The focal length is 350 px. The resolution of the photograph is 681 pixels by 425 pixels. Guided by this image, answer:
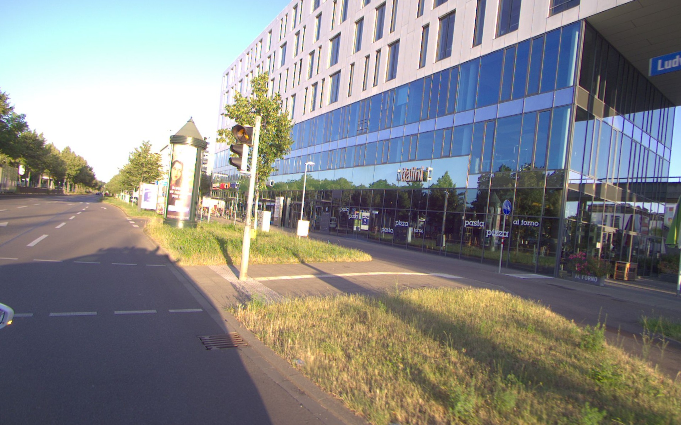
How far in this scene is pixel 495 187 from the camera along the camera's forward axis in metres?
17.6

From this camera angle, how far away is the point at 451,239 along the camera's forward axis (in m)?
48.9

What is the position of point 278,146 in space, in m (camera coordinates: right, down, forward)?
(-2.61, -2.98, 14.32)

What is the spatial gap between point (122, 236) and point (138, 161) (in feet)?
87.0

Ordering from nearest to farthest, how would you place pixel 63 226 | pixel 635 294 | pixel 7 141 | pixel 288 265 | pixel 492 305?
pixel 492 305
pixel 288 265
pixel 635 294
pixel 63 226
pixel 7 141

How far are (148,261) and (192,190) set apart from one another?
26.8 feet

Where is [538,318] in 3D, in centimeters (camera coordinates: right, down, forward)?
(370, 175, 661)

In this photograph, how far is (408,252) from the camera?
68.5 feet

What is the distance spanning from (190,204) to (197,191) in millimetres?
732

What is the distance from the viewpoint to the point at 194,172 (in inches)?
661

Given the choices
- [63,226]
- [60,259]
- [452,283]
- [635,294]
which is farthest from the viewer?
[63,226]

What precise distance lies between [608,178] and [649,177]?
1804 centimetres

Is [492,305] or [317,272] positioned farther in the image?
[317,272]

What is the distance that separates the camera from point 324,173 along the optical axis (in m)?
31.5

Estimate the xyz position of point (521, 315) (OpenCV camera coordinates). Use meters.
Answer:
(3.41, 1.71, 6.66)

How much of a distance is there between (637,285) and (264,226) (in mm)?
20559

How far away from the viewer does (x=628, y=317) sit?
329 inches

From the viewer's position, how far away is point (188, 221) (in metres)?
16.8

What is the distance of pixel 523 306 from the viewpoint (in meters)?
7.37

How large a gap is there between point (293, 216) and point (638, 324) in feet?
99.2

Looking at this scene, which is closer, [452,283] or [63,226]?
[452,283]

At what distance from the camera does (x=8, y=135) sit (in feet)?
107
